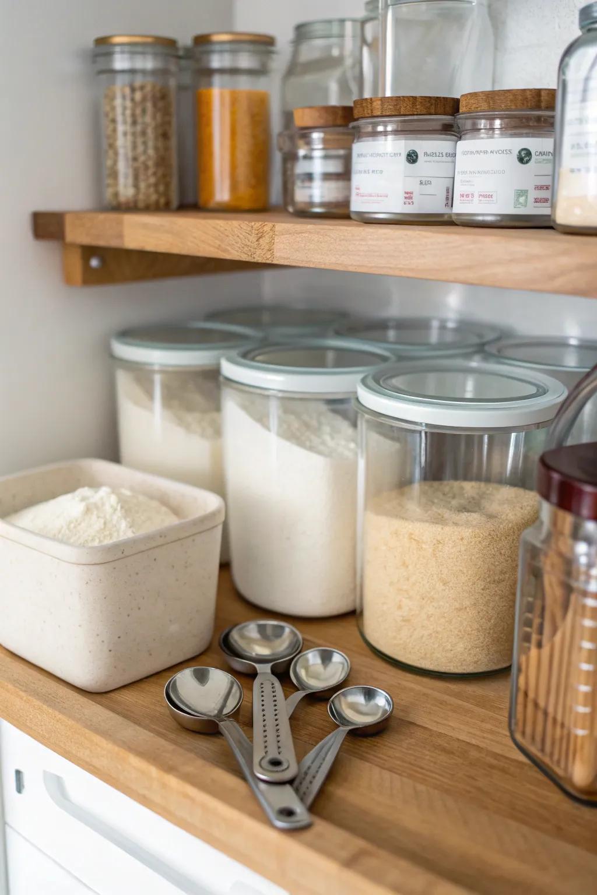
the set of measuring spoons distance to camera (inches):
32.2
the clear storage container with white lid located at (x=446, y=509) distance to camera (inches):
34.0
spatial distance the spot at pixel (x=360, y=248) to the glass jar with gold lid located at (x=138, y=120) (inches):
11.3
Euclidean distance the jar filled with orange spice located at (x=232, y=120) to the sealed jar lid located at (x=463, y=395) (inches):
11.2
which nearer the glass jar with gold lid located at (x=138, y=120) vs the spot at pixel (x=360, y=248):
spot at pixel (x=360, y=248)
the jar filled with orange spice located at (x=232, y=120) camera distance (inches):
40.1
